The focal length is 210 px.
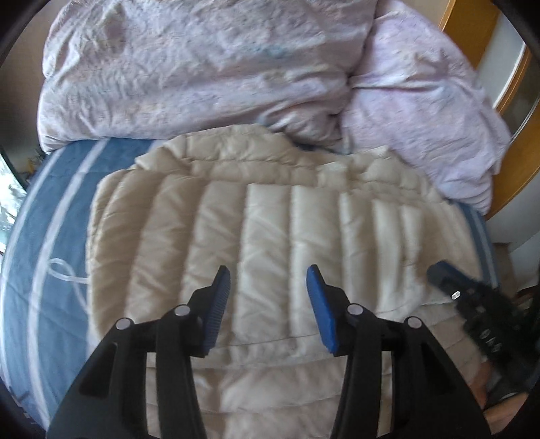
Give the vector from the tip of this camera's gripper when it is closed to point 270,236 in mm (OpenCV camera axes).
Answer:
(2, -23, 46)

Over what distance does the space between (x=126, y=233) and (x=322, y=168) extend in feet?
0.794

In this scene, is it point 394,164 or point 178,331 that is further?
point 394,164

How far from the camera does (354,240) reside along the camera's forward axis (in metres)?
0.182

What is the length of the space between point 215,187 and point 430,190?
1.285 feet

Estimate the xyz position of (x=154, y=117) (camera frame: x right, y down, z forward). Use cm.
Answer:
(-16.9, -15.5, 24.4)

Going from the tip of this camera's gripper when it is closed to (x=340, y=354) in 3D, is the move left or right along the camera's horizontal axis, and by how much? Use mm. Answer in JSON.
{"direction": "right", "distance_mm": 26}

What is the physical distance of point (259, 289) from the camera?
0.522 feet

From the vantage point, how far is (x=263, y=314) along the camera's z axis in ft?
0.511

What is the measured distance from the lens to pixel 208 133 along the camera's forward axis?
0.807 feet

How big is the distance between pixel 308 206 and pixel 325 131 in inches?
7.05

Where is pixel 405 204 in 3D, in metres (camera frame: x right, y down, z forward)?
(0.216, -0.029, 0.275)

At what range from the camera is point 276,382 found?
13.1 centimetres

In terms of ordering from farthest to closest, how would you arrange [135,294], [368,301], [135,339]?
[368,301], [135,294], [135,339]

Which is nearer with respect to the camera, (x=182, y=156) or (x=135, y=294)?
(x=135, y=294)

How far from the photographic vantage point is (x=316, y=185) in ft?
0.812

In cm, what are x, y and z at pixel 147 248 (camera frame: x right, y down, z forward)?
(-10.6, 2.3, 15.9)

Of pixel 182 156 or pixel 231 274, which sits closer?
pixel 231 274

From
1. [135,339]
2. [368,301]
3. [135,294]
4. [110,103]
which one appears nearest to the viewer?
[135,339]

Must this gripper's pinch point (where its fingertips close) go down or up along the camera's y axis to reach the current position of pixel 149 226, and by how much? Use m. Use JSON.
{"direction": "up", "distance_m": 0.031}

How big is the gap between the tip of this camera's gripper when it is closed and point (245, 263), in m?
0.040

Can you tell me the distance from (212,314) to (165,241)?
0.362 ft

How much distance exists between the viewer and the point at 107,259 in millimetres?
147

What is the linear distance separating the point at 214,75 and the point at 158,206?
0.200 metres

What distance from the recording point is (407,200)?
28.1 centimetres

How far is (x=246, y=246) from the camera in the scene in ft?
0.564

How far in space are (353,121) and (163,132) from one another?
1.003 feet
